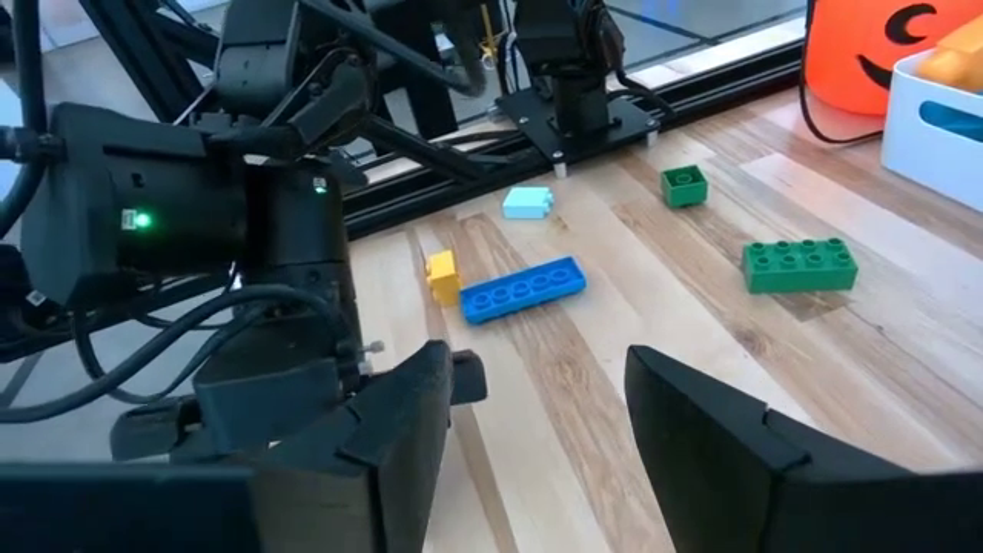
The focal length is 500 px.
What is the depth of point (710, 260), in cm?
38.8
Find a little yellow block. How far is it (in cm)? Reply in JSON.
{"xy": [443, 275], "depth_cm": 39.5}
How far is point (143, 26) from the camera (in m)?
0.366
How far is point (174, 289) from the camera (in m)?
0.494
